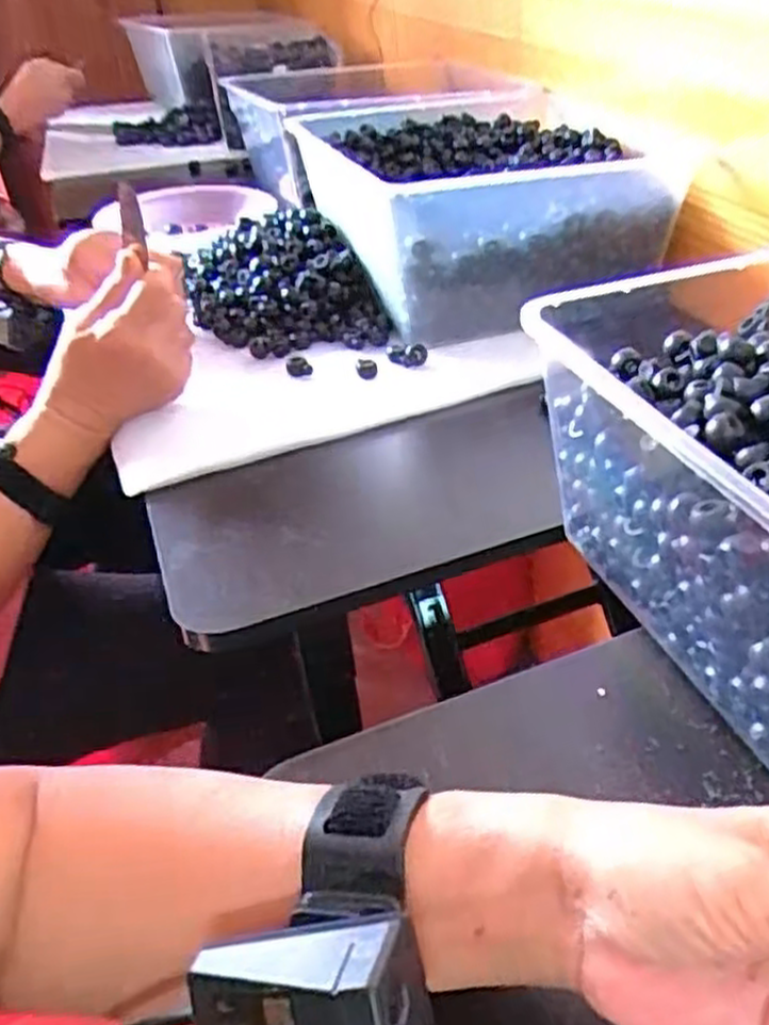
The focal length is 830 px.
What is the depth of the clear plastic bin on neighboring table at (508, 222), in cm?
81.4
